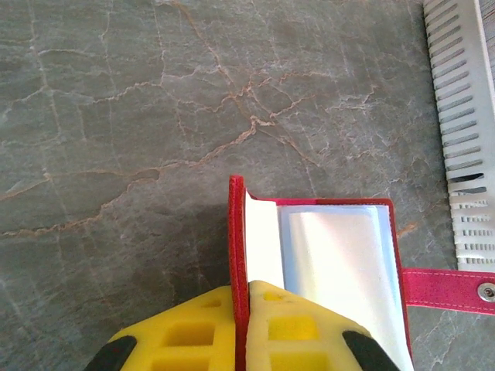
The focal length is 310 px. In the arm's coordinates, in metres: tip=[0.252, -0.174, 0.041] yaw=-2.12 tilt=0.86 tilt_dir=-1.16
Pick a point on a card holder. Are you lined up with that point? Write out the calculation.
Card holder: pixel (237, 233)
Spot straight below the gripper: (203, 289)
Gap right in the image ~ -0.016 m (measured in the arm's xy plane; from this camera angle, the point appears right of the landing spot)
Gap up in the image ~ 0.018 m
Image right, in the arm's axes = (cos(yaw), sin(yaw)) = (cos(-2.12), sin(-2.12)) = (-0.522, -0.853)
Image up, in the arm's axes = (-sin(yaw), cos(yaw)) = (0.853, -0.522)
Move = gap right * image right + gap up * image up = -0.016 * (-0.522, -0.853) + 0.018 * (0.853, -0.522) = (0.024, 0.004) m
New position = tip + move = (0.252, -0.174) + (0.024, 0.004) = (0.276, -0.170) m
Distance to move = sqrt(0.024**2 + 0.004**2) = 0.024 m
Lined up (within 0.02 m)? 0.024 >= 0.02, so no
